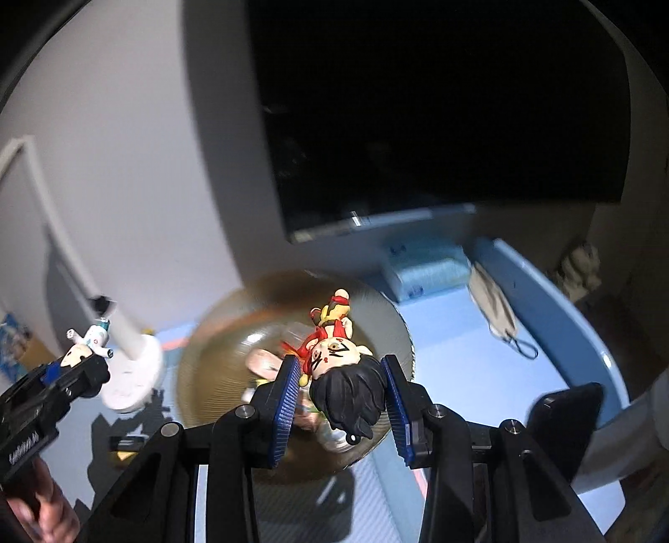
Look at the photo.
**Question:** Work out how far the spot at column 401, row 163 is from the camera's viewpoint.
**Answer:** About 23.1 centimeters

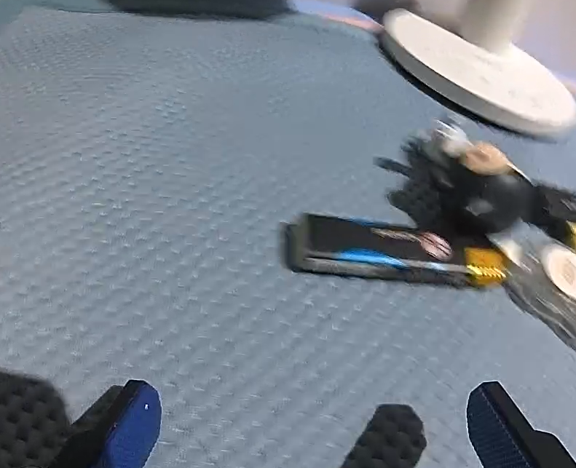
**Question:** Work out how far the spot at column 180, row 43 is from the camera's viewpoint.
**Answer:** About 24.3 centimeters

